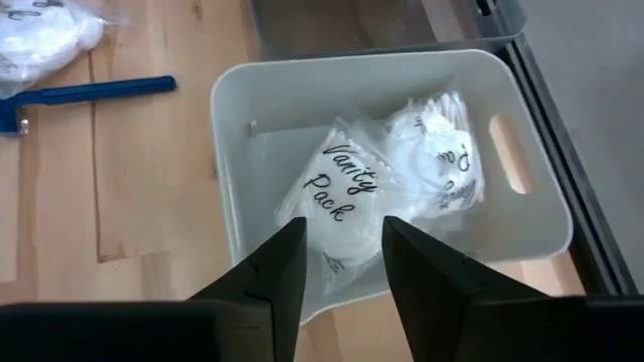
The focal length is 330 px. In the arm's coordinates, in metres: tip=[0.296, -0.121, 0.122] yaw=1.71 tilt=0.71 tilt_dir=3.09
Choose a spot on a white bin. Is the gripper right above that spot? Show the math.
White bin: pixel (278, 100)
Where the gripper would land: (316, 260)
Error right in the picture ~ -0.026 m
Error up in the picture ~ 0.101 m
Picture right, in the arm's axes = (cos(yaw), sin(yaw)) = (cos(1.71), sin(1.71)) = (-0.139, 0.990)
Picture up, in the arm's axes = (-sin(yaw), cos(yaw)) = (-0.990, -0.139)
Move = error right * picture right + error up * picture up = -0.026 * (-0.139, 0.990) + 0.101 * (-0.990, -0.139) = (-0.096, -0.040) m
New position = tip + move = (0.296, -0.121) + (-0.096, -0.040) = (0.200, -0.161) m
Distance to move = sqrt((-0.096)**2 + (-0.040)**2) = 0.104 m
Lined up (within 0.02 m)? 0.104 >= 0.02, so no
